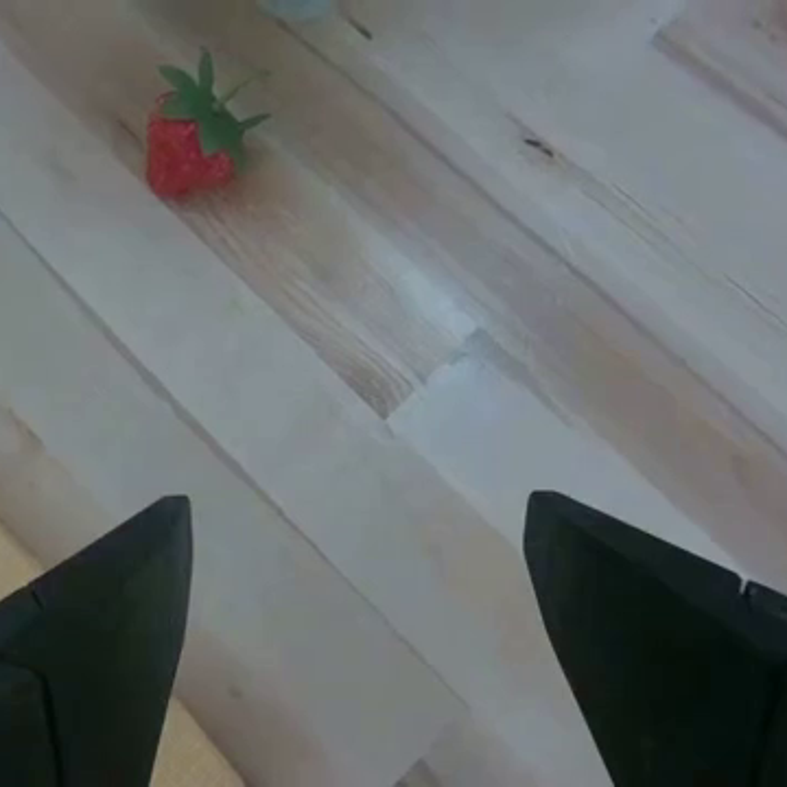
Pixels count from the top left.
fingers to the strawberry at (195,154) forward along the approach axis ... 14.3 cm
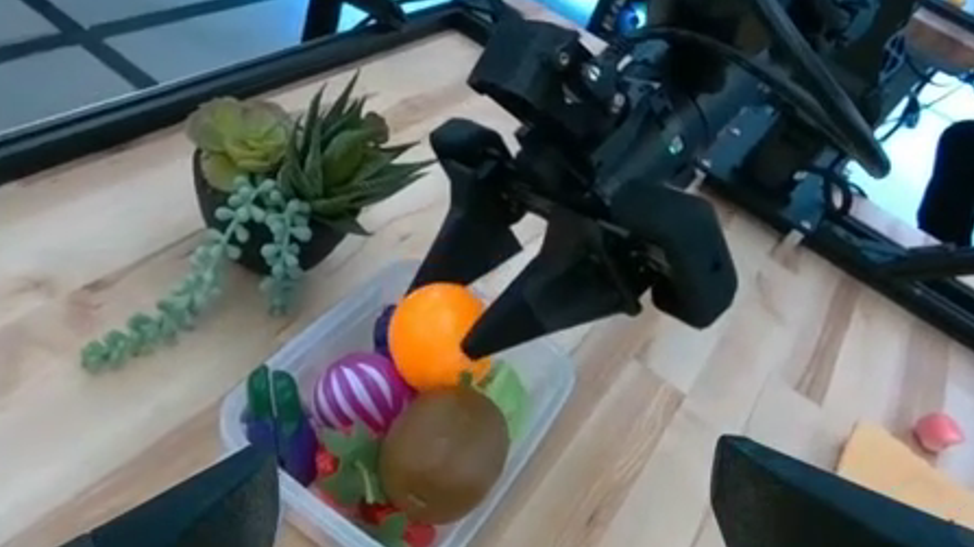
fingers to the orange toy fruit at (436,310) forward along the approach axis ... 22.1 cm
